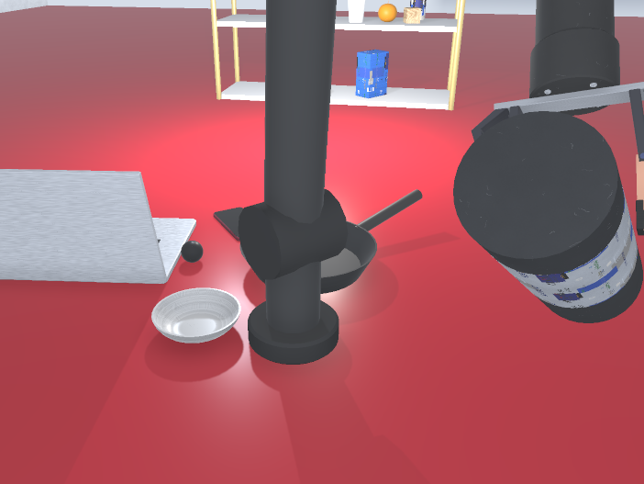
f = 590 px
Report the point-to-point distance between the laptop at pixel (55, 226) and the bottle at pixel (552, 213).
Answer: 79.6 cm.
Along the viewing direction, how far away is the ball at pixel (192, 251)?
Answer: 103.6 cm.
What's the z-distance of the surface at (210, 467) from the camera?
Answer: 64.9 cm.
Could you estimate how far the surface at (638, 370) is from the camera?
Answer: 81.2 cm.
